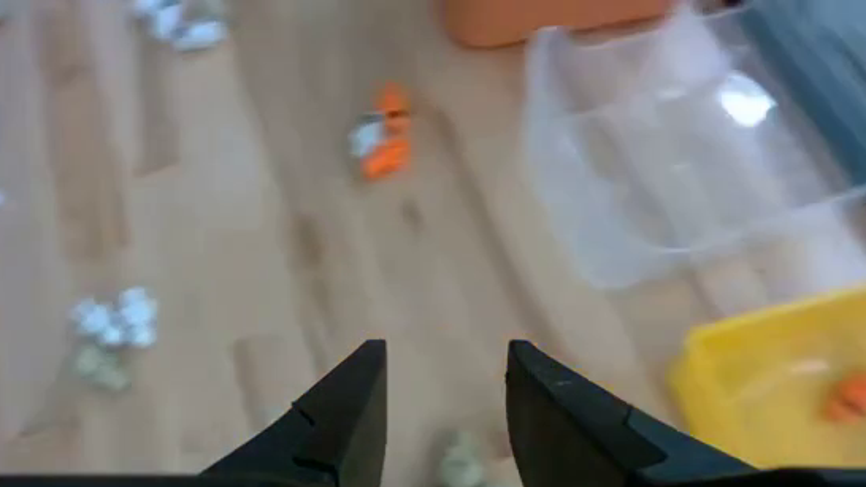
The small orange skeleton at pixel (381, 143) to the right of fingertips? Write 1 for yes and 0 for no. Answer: 0
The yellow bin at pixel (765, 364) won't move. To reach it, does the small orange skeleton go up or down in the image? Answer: Down
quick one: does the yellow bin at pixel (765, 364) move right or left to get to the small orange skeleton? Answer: Left
